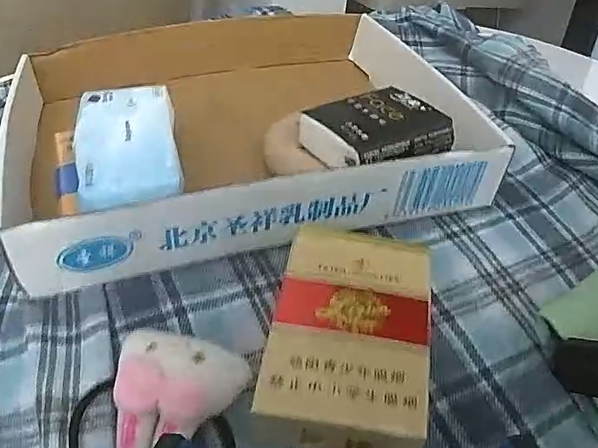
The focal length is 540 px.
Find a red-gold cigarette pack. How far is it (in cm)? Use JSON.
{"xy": [347, 343], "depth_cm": 18.2}
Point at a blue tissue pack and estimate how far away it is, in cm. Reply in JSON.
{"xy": [128, 147], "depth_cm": 20.1}
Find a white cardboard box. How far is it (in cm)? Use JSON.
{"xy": [252, 230], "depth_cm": 22.4}
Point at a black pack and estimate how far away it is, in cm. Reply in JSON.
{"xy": [378, 123], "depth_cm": 24.5}
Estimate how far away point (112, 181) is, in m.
0.189
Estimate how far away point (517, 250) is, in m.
0.264
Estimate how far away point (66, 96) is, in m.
0.301
